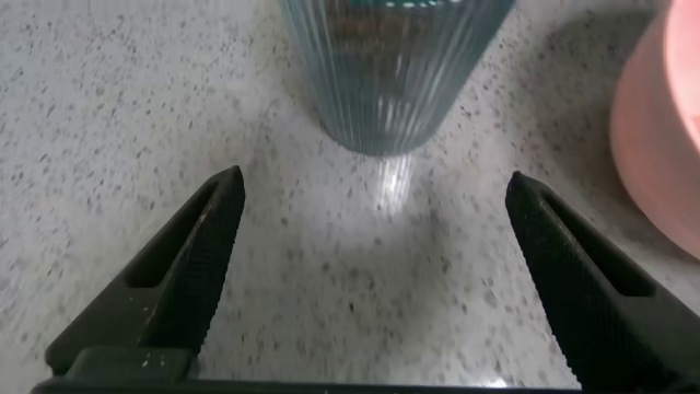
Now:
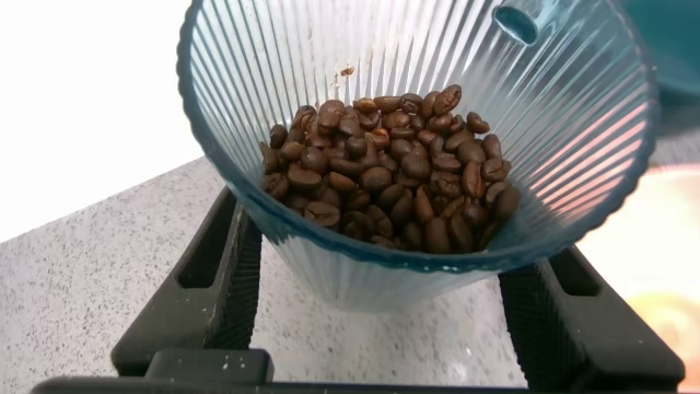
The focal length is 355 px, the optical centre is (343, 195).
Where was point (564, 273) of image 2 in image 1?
on the gripper
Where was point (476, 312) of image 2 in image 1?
[484, 158]
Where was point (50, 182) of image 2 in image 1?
out of view
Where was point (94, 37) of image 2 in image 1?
out of view
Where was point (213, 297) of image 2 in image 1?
on the gripper
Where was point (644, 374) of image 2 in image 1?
on the gripper
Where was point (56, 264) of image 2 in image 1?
out of view
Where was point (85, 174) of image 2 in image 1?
out of view
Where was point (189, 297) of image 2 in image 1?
on the gripper
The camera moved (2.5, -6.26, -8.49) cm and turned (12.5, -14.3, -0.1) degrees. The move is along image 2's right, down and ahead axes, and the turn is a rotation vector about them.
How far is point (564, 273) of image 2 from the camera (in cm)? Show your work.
Match in image 1: it moves with the camera, so can't triangulate
Estimated depth ≈ 8.5 cm
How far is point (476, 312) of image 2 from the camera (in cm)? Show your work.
Match in image 1: (484, 158)
Lens distortion: small
Without the rotation = (484, 158) rotated by (-12.5, 14.3, 0.1) degrees = (601, 237)
Disparity in x = 601 - 476 = 125 px
Pixels from centre = 601 - 343 = 258 px
Depth = (focal length · move right - pixels from centre · move ahead) / disparity = (355 · 2.5 - 258 · (-8.49)) / 125 = (887.5 - (-2190.42)) / 125 = 3077.92 / 125 = 24.6 cm
